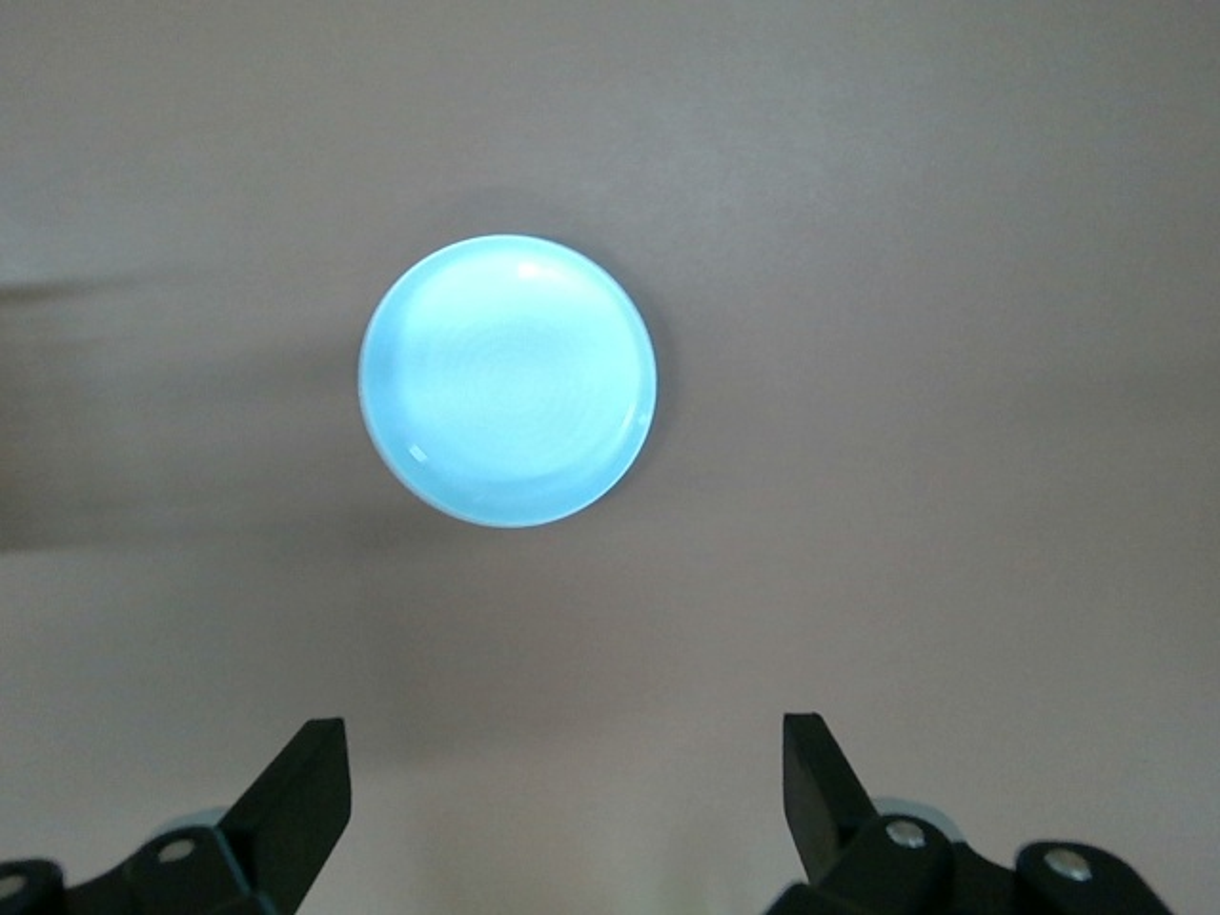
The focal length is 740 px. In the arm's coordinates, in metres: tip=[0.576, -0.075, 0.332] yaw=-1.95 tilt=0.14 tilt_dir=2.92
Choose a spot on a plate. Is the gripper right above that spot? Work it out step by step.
Plate: at (506, 353)
Spot straight below the gripper: (582, 423)
Error right in the image ≈ -0.048 m
Error up in the image ≈ 0.047 m
Image right, in the arm's axes = (cos(yaw), sin(yaw)) = (cos(-1.95), sin(-1.95)) = (-0.370, -0.929)
Image up, in the arm's axes = (-sin(yaw), cos(yaw)) = (0.929, -0.370)
Move = error right · image right + error up · image up = -0.048 · (-0.370, -0.929) + 0.047 · (0.929, -0.370) = (0.061, 0.027) m
New position = tip + move = (0.576, -0.075) + (0.061, 0.027) = (0.637, -0.048) m
Distance to move = √(0.061² + 0.027²) = 0.067 m
Lined up (within 0.02 m)? 0.067 ≥ 0.02, so no
